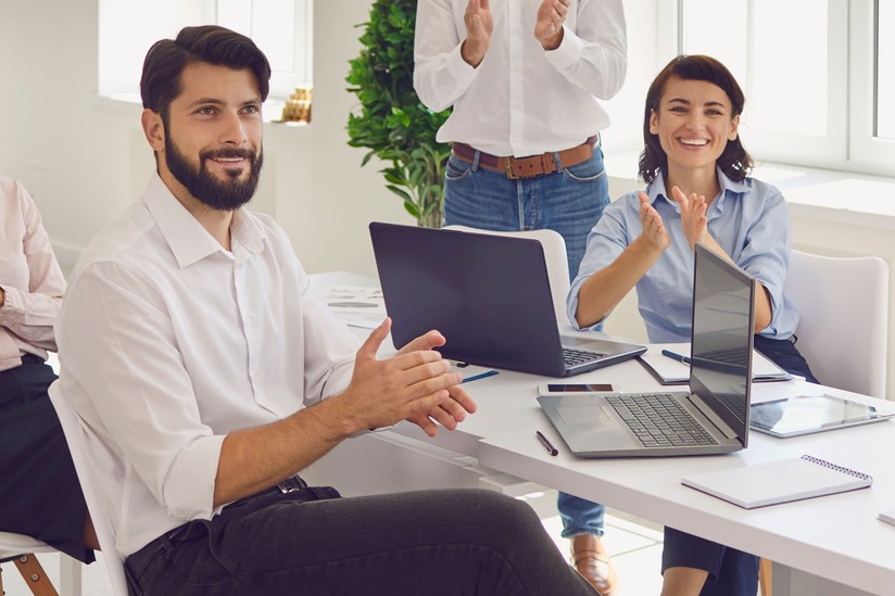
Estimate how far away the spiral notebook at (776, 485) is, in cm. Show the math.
Opposite edges: (681, 482), (871, 478)
Actual size ≈ 25.3 cm
Apparent size = √((871 - 681)² + (482 - 478)²) = 190 px
Focal length ≈ 1770 px
Depth = focal length × actual size / apparent size = 1770 × 25.3 / 190 = 235.7 cm
